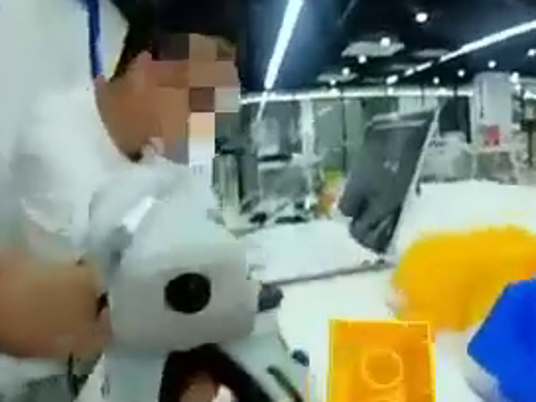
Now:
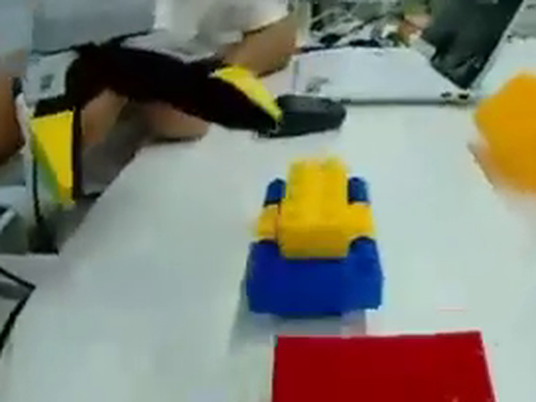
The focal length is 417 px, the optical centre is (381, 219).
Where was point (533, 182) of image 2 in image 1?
[445, 322]
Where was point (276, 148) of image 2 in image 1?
hidden
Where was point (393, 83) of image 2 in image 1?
[318, 258]
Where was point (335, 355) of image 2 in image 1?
moved
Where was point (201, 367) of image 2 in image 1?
out of view
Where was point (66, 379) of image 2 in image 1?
out of view
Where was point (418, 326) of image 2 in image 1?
out of view
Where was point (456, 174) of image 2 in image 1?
hidden
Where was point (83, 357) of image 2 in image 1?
out of view
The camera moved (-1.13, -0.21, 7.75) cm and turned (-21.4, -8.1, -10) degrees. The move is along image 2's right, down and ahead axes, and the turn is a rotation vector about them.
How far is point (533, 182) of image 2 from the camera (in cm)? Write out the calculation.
Match in image 1: (445, 322)
Lens distortion: too large to triangulate
Estimated depth ≈ 34.5 cm
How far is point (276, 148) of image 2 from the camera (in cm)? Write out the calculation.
Match in image 1: hidden, so can't triangulate
Estimated depth ≈ 39.2 cm
